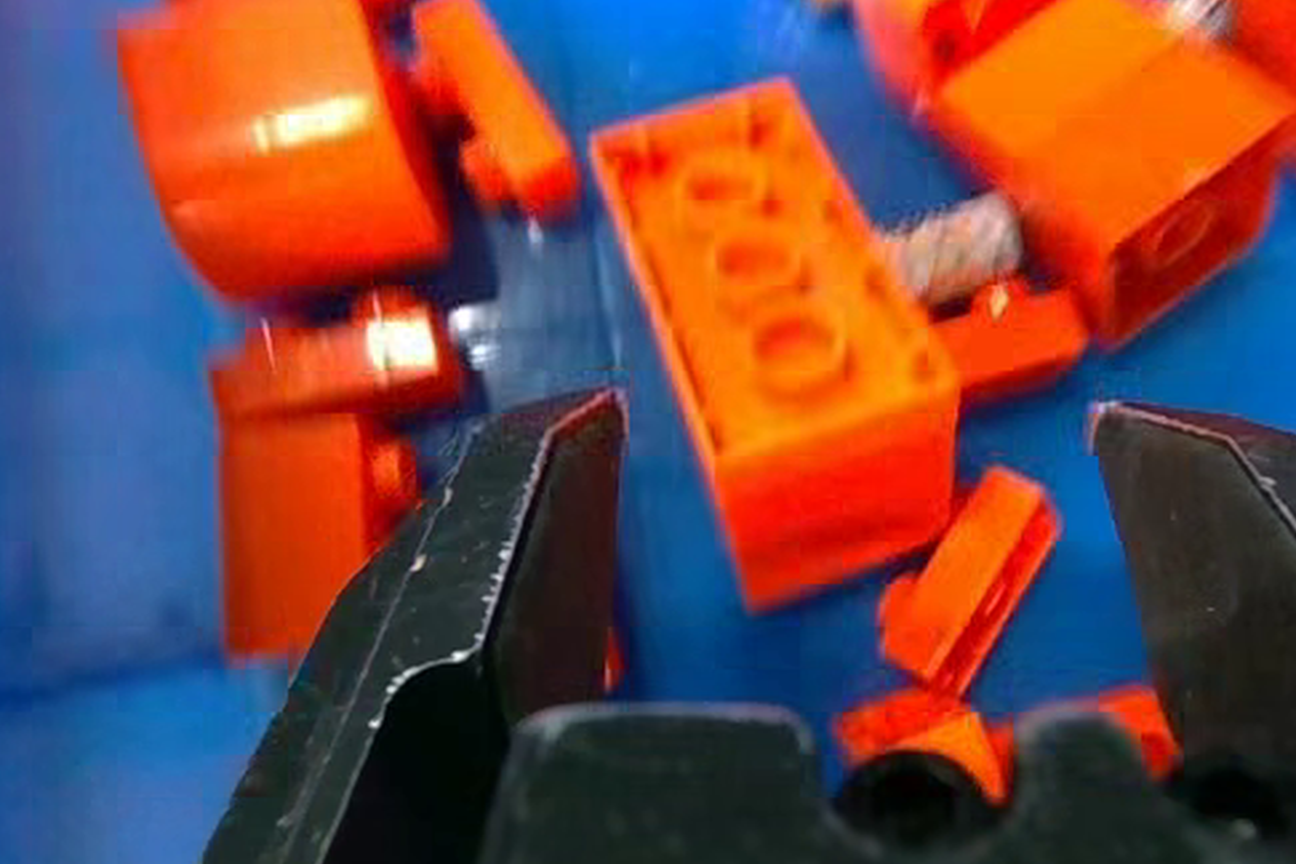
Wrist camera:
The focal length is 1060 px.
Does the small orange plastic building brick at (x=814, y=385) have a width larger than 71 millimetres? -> No.
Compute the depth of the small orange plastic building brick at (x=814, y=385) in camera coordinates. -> 119 millimetres.
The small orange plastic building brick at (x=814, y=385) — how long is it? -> 67 millimetres.
